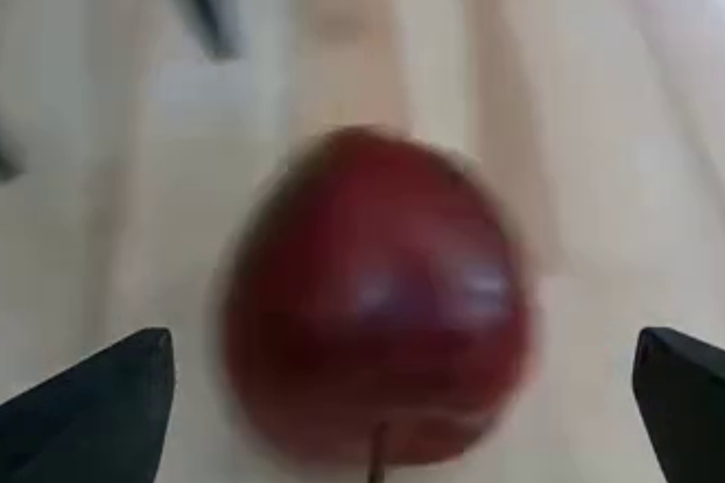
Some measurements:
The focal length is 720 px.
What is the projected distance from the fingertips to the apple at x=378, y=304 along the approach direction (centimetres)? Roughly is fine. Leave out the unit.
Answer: 2
